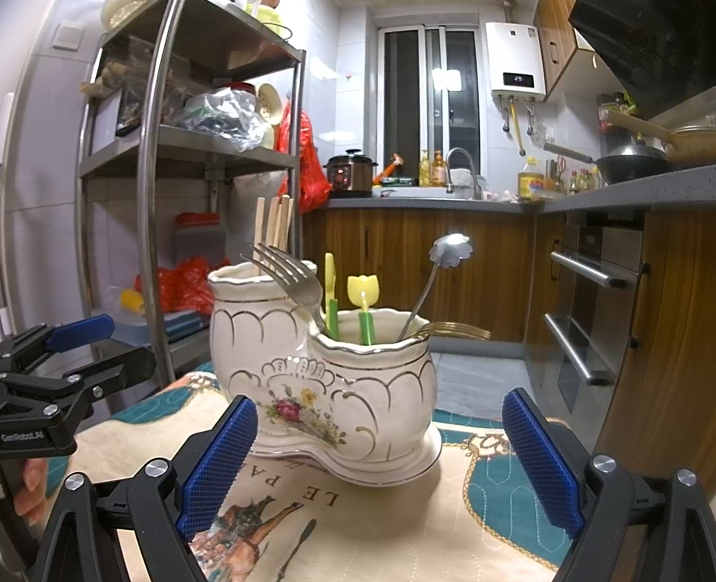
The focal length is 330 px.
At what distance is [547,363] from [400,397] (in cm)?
109.8

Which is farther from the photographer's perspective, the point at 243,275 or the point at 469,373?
the point at 469,373

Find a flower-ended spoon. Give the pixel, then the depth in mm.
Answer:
(448, 252), 199 mm

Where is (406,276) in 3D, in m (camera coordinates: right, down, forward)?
(0.241, -0.074, 1.664)

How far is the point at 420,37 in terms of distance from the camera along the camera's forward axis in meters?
1.94

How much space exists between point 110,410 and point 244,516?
0.85 metres

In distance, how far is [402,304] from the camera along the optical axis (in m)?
1.70

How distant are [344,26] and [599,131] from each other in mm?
1833

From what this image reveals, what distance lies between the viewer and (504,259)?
148.3 cm

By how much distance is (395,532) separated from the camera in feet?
0.57

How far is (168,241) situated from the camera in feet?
3.05

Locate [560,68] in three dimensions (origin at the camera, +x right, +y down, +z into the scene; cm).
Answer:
(99.5, -115.7, 117.8)

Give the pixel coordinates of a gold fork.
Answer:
(457, 331)

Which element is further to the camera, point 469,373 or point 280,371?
point 469,373

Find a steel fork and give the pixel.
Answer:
(288, 279)

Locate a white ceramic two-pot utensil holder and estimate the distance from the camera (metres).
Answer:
[326,376], 0.198 metres

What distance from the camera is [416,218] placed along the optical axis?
1585 mm

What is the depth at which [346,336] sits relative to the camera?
0.812ft

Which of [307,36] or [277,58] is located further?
[307,36]

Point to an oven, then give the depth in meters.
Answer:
[587,318], 0.691 meters

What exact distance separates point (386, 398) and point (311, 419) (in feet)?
0.19

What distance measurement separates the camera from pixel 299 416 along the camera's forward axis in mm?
216
